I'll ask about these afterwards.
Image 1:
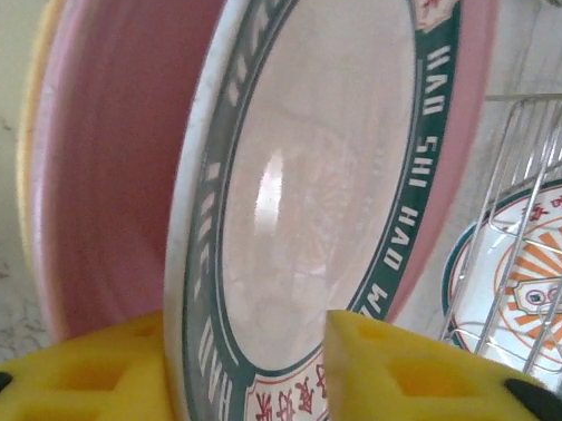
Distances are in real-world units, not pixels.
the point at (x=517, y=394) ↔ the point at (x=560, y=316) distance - 11.4 inches.
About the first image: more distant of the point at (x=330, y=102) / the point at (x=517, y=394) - The point at (x=330, y=102).
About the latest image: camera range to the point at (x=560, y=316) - 12.0 inches.
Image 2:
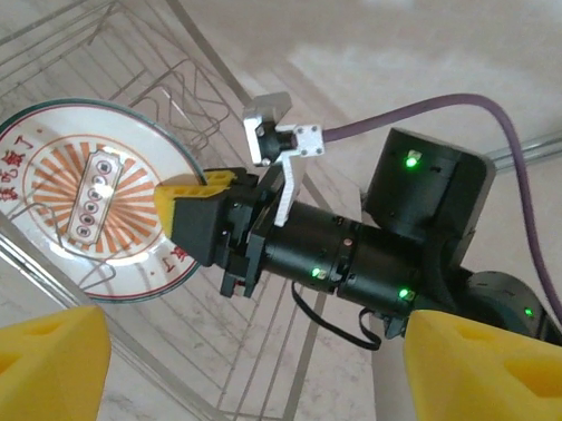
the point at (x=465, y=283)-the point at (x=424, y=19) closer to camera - The point at (x=465, y=283).
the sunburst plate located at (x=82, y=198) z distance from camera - 13.0 inches.
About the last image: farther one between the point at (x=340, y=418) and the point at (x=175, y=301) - The point at (x=340, y=418).
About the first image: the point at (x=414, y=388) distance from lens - 2.9 inches.
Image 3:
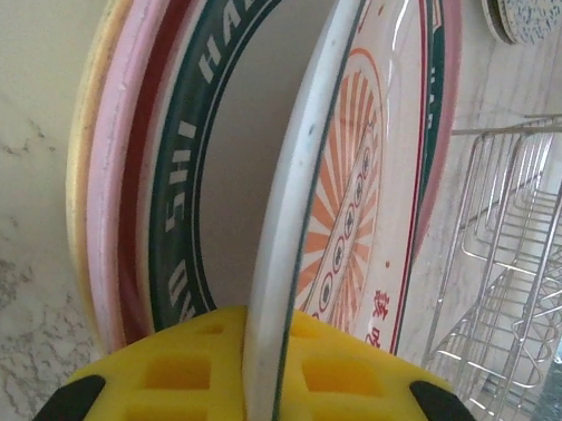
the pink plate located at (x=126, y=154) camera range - 3.2 inches.
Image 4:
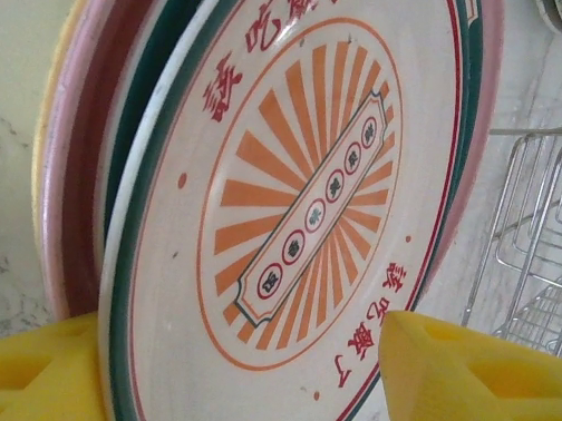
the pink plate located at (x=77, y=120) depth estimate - 2.9 inches.
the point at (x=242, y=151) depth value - 4.3 inches.
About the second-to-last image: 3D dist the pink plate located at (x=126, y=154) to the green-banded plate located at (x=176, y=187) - 0.7 inches.
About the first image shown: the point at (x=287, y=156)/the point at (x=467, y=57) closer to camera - The point at (x=287, y=156).
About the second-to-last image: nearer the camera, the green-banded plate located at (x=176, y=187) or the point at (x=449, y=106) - The green-banded plate located at (x=176, y=187).
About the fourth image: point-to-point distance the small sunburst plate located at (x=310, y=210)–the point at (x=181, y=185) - 2.4 inches.
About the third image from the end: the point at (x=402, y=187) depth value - 11.0 inches.
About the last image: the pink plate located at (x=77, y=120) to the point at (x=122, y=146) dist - 0.4 inches.
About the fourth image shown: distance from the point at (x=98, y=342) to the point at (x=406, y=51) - 5.3 inches.
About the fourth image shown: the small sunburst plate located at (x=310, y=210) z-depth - 5.6 inches.
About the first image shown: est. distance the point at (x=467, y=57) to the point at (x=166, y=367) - 6.9 inches.
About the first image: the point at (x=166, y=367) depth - 3.0 inches.
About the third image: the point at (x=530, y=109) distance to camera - 19.3 inches.
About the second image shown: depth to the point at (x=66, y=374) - 3.0 inches.
